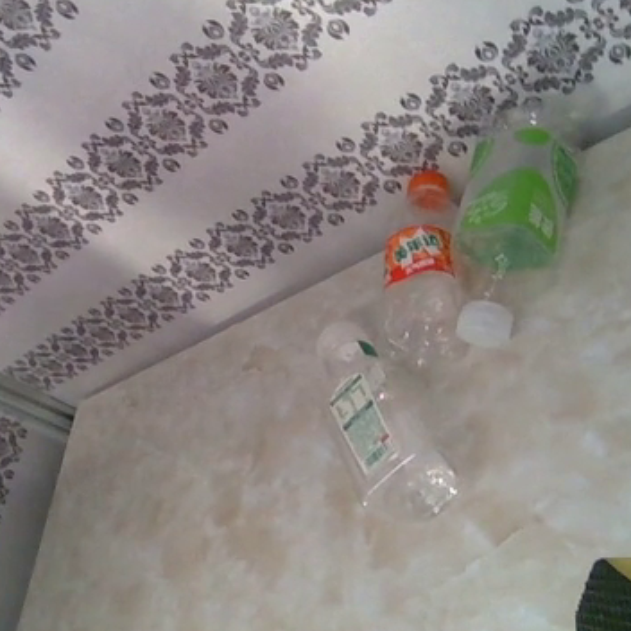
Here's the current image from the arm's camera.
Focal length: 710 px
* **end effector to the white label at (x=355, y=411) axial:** 31.4 centimetres
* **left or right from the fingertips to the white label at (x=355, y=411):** right
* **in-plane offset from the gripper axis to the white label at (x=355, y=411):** right 7.8 centimetres / down 17.1 centimetres
